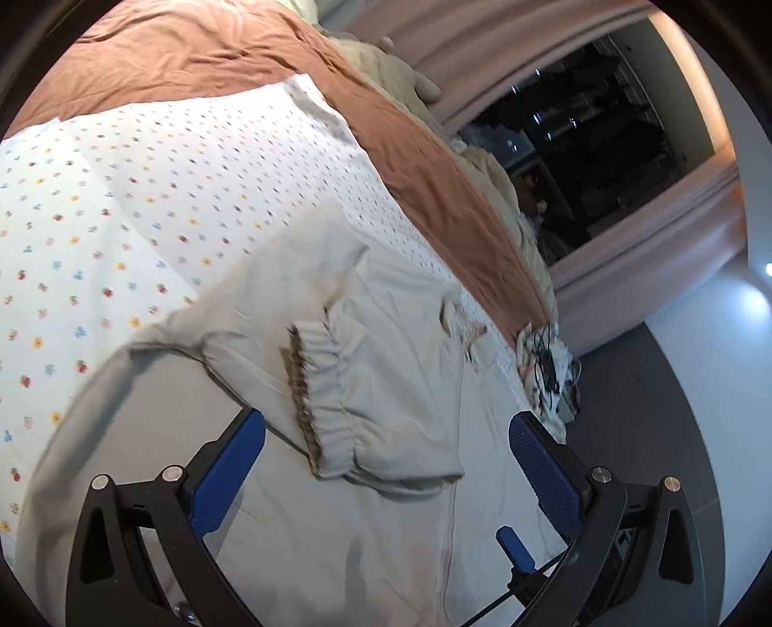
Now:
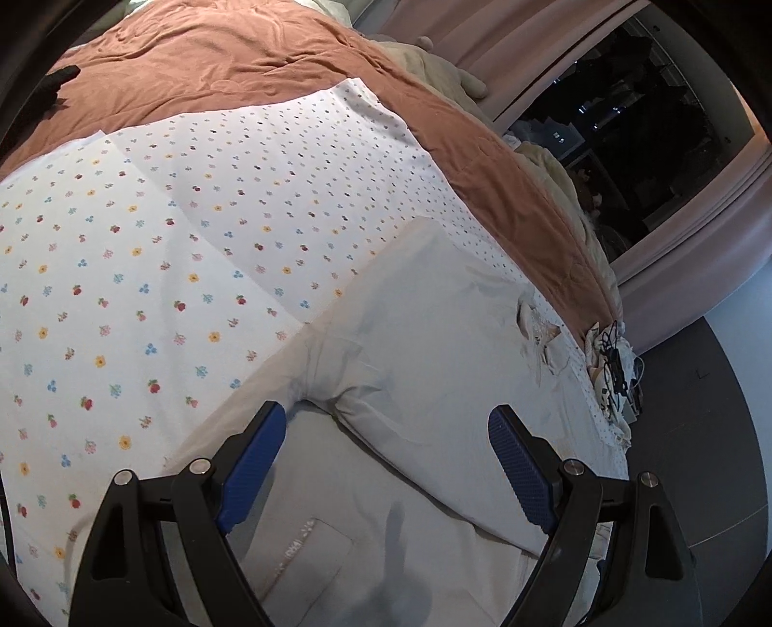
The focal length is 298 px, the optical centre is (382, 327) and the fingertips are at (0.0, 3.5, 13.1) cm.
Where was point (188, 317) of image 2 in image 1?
[114, 303]
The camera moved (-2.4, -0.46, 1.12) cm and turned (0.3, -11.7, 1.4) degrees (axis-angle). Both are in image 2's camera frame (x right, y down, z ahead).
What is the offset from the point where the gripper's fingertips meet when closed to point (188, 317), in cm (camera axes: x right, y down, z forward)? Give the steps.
In image 1: (114, 303)
Lens distortion: too large to triangulate
Depth by eye ≈ 14.8 cm
Right of the camera ≈ -11.4 cm
Down from the camera ≈ -0.6 cm
Offset = (right, down, depth) - fingertips = (-11.4, -0.6, 14.8) - (0.0, 3.5, 13.1) = (-11.4, -4.1, 1.7) cm
If I closed now, would that point be between the fingertips? no
